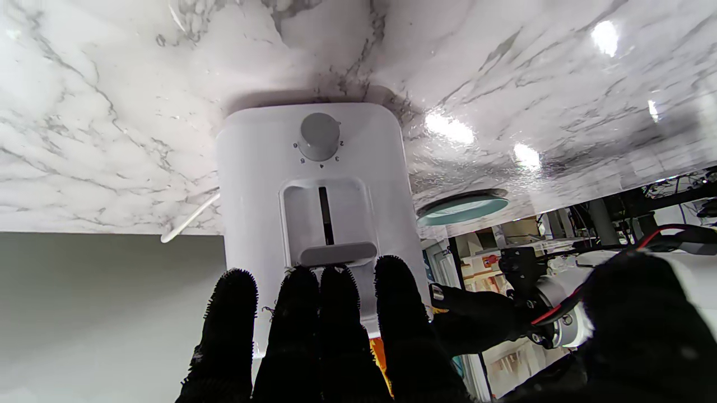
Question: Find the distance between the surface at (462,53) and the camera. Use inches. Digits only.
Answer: 8.1

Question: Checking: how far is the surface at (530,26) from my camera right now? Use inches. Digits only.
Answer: 7.5

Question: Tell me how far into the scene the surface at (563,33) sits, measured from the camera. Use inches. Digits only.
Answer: 7.9

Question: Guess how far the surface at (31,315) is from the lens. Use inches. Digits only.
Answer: 19.3

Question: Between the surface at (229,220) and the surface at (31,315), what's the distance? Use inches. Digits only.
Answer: 22.3

